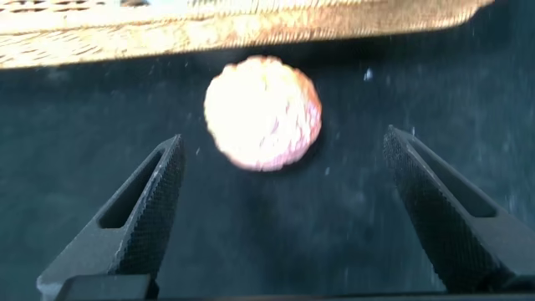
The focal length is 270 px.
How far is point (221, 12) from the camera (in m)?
0.14
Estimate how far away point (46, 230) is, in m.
0.21
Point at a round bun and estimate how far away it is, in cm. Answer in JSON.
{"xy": [262, 113], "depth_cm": 15.8}
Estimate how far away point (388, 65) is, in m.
0.21
